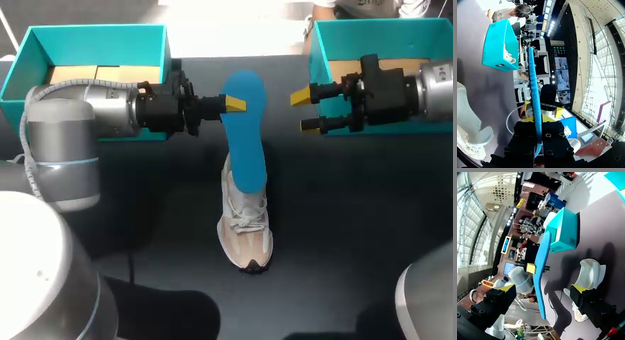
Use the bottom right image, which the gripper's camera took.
Find the distance between the shoe at <590, 274> and the camera. Use meters. A rough figure will do. Leave out the unit.
0.3

Would you say the spot at pixel <507, 211> or the spot at pixel <541, 293> is farther from the camera?
spot at pixel <507, 211>

How far off is the spot at pixel <561, 272> from whoever took this picture in meters? A rough figure will do. Leave out the unit.
0.6

Estimate the real-world distance between the insole at <540, 274> and the spot at pixel <542, 199>. Use meters. A rough figure will do. Leave out the unit.
6.9

What's the camera's distance to the spot at pixel <542, 199> in meters? A rough figure will do. Leave out the unit.
5.1

